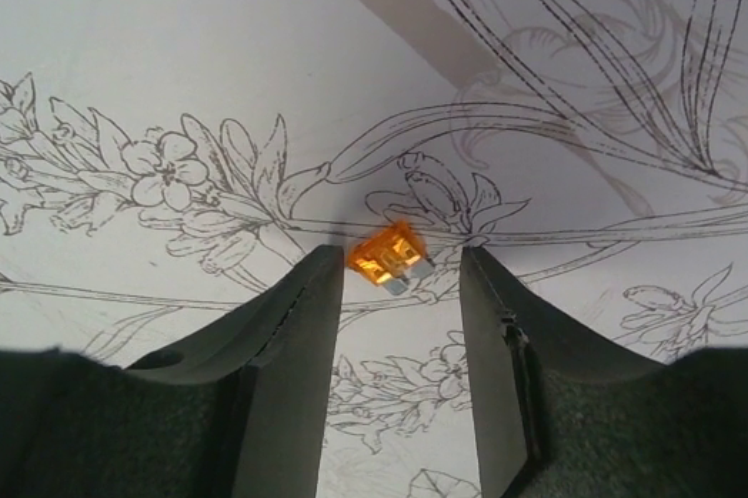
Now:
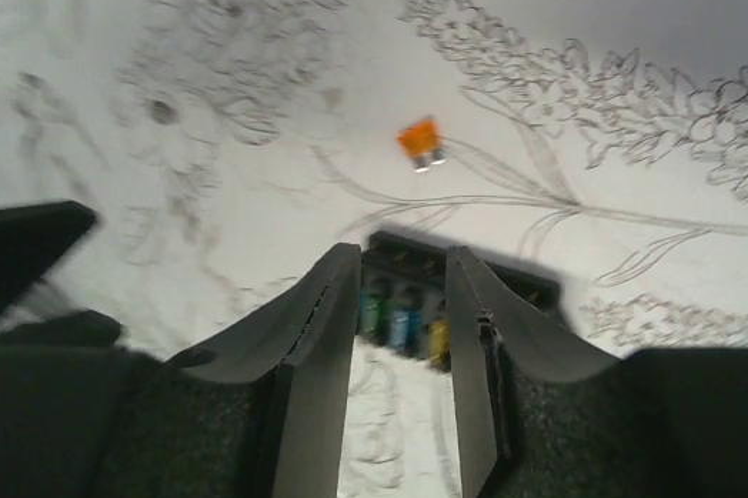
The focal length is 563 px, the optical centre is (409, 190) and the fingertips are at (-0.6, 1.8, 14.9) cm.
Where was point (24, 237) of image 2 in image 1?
out of view
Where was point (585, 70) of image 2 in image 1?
out of view
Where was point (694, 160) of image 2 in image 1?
[146, 228]
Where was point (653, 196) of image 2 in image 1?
[105, 269]
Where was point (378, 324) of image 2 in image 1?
out of view
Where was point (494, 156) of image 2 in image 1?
out of view
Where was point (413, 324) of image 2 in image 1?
out of view
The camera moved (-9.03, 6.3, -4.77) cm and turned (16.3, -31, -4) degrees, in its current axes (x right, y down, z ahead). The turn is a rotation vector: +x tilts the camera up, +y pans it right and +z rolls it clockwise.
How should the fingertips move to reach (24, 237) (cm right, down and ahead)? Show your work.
Match in image 1: out of view, so can't triangulate
Estimated depth ≈ 18.7 cm
Right of the camera ≈ -13.0 cm
Down from the camera ≈ 1.6 cm
Offset = (right, down, depth) - fingertips = (-13.0, 1.6, 18.7) - (-0.6, 1.8, 14.9) = (-12.4, -0.2, 3.8) cm
If I closed now, would that point be between the fingertips? no
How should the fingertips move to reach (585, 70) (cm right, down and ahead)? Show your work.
Match in image 1: out of view, so can't triangulate
Estimated depth ≈ 21.4 cm
Right of the camera = (x - centre x) * depth / focal length = (585 - 409) * 21.4 / 563 = 6.7 cm
Down from the camera = (y - centre y) * depth / focal length = (70 - 190) * 21.4 / 563 = -4.6 cm
Offset = (right, down, depth) - fingertips = (6.7, -4.6, 21.4) - (-0.6, 1.8, 14.9) = (7.3, -6.4, 6.5) cm
If I closed now, would that point be between the fingertips? no
